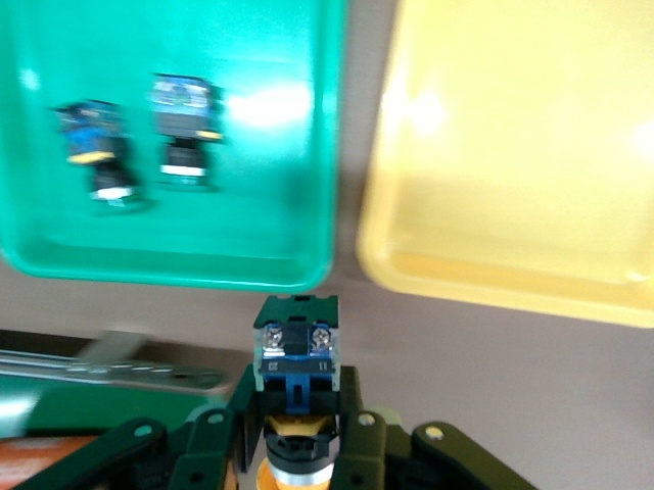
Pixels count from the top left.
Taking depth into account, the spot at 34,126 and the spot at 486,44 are 34.0 centimetres apart.
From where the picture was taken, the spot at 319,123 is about 28.2 centimetres away.
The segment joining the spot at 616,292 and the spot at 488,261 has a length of 10.5 centimetres.
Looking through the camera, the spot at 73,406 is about 28.1 centimetres away.
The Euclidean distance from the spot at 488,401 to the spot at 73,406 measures 33.7 centimetres.
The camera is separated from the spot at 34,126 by 29.8 centimetres.
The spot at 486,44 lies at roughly 27.7 centimetres from the camera.
